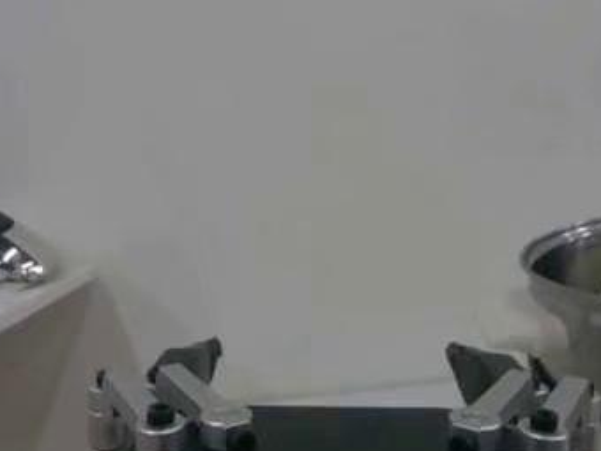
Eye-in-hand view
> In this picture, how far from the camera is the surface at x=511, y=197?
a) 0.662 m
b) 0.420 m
a) 0.662 m
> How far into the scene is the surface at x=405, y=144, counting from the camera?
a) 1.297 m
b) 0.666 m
b) 0.666 m
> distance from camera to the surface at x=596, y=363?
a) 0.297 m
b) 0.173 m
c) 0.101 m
a) 0.297 m
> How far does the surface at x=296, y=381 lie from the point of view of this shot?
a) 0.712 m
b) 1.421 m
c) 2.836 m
a) 0.712 m
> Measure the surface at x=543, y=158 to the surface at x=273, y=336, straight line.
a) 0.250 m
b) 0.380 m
b) 0.380 m
